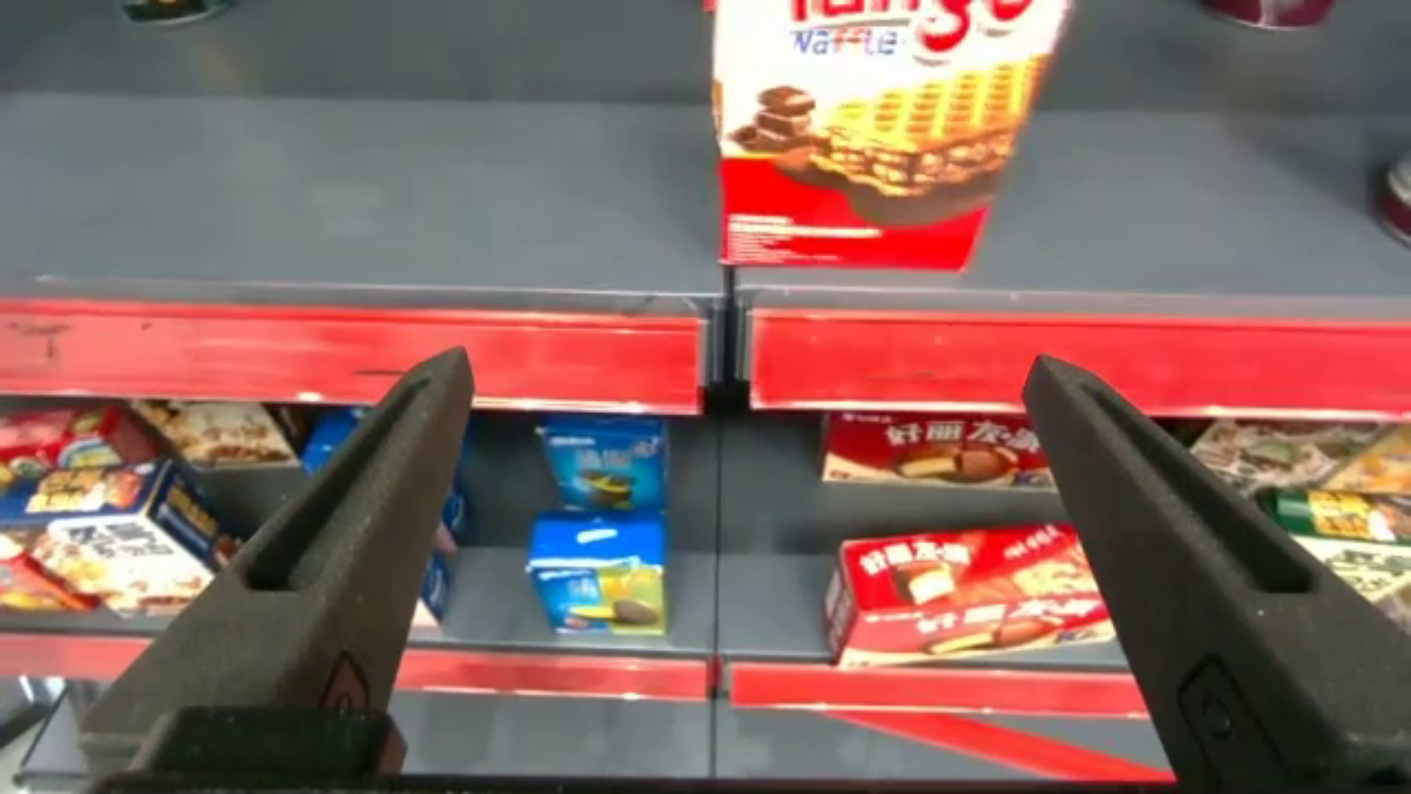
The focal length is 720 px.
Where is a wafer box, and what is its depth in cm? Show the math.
Position in the image: (874, 91)
Endpoints: (717, 134), (1019, 134)
Span in the image = 1019 - 717 = 302 px
Actual span ≈ 9.7 cm
Depth = focal length · actual span / span in the image = 720 · 9.7 / 302 = 23.1 cm
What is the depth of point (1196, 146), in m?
0.324
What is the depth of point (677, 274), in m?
0.290
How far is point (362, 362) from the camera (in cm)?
28.3
